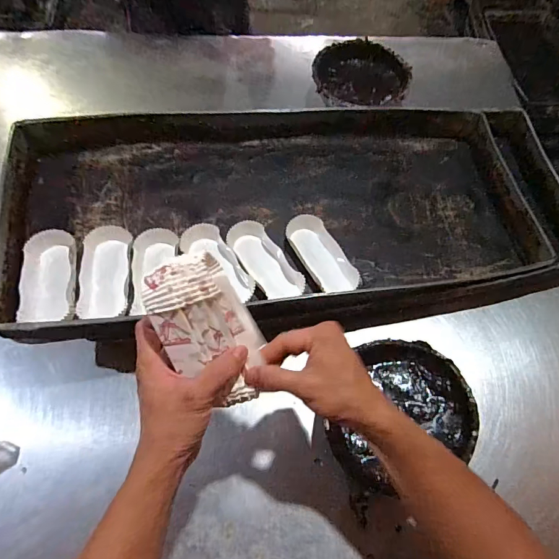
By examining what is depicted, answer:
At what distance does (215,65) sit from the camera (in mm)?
950

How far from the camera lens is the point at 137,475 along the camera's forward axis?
1.106 feet

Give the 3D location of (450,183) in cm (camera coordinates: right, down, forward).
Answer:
(34.2, -19.1, 75.2)

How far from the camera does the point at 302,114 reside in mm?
780

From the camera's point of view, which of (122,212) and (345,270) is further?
(122,212)

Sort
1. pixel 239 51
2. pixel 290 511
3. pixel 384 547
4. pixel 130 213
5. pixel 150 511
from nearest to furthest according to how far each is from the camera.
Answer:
pixel 150 511
pixel 384 547
pixel 290 511
pixel 130 213
pixel 239 51

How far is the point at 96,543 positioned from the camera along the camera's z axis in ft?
1.039

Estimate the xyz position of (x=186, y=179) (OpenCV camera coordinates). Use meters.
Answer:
(-0.157, -0.175, 0.729)

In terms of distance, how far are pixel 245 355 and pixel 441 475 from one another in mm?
210

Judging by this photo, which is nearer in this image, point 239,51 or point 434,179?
point 434,179

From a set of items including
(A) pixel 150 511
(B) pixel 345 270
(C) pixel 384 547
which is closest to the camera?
(A) pixel 150 511

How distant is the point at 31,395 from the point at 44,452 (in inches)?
3.52

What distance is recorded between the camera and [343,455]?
1.764 feet

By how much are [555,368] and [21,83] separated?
122.3 cm

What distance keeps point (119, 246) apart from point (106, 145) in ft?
0.690

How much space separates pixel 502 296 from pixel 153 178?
64.1cm

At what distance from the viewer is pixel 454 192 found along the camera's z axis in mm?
741

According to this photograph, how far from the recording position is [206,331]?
0.352 meters

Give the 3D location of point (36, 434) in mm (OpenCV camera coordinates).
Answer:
(-337, 220, 598)

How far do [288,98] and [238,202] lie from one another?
33.5cm

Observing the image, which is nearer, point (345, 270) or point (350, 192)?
point (345, 270)

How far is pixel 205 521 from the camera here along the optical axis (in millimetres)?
523

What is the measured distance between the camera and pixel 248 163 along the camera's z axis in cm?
74.3
